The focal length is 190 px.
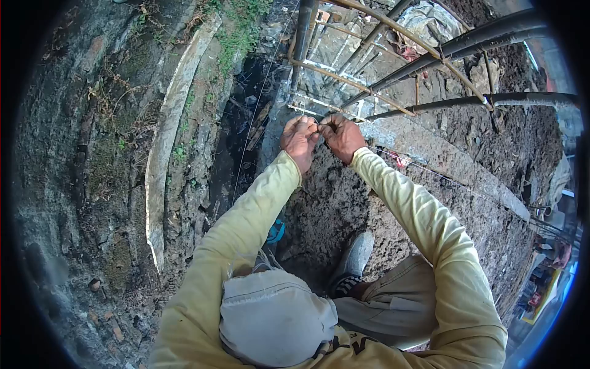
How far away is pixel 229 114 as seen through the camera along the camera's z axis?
3.394 feet

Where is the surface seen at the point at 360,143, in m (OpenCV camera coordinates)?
(0.122, -0.072, 0.361)

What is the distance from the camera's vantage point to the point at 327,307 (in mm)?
190

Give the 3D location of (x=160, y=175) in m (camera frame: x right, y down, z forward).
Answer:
(-0.516, -0.015, 0.562)

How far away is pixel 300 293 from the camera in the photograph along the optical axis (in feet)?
0.602

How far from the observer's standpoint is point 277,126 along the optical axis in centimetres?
52.0

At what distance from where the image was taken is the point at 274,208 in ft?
1.138

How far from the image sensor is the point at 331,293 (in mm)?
515

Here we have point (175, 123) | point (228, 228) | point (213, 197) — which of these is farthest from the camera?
point (213, 197)

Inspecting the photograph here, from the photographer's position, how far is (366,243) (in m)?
0.552

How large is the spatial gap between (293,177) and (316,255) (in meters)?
0.310

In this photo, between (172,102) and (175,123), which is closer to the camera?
(172,102)

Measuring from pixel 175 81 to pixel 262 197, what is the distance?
553 millimetres

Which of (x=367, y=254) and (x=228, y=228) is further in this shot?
(x=367, y=254)

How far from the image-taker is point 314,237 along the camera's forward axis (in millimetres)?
566

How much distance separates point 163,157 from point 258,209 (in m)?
0.514

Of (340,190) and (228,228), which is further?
(340,190)

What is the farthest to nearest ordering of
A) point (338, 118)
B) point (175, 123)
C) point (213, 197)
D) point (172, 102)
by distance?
point (213, 197), point (175, 123), point (172, 102), point (338, 118)

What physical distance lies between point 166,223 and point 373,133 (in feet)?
2.960

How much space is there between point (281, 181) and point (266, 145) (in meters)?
0.199

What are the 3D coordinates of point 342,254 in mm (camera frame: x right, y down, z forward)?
(137, 241, 564)

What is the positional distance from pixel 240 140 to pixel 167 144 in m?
0.537

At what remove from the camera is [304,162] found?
1.296 feet
